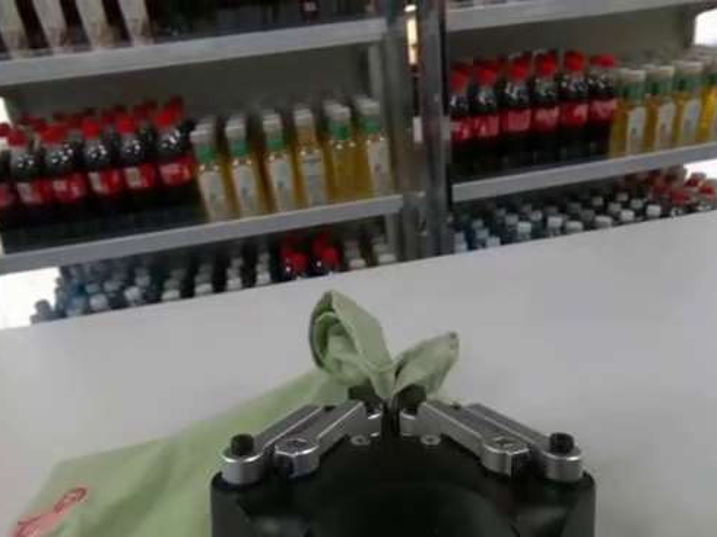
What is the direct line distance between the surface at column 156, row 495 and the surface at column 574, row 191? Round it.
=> 140 centimeters
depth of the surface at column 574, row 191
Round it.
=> 141 centimeters
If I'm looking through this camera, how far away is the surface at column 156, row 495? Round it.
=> 30 centimeters
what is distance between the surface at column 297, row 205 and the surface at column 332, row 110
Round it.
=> 22 centimeters
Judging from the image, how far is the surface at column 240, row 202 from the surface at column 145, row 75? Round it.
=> 46 centimeters
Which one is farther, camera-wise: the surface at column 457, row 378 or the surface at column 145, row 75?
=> the surface at column 145, row 75
